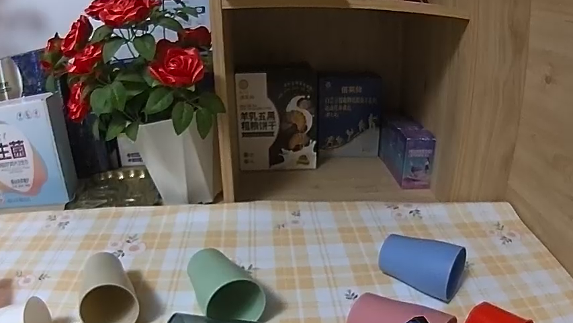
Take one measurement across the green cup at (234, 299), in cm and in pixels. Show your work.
Actual size ≈ 11.0 cm
Edge pixels: (188, 264), (259, 319)
Size in the image = √((259 − 188)² + (319 − 264)²) = 90 px
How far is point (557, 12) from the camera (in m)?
0.457
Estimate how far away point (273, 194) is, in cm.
83.4
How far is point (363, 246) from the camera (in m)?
0.612
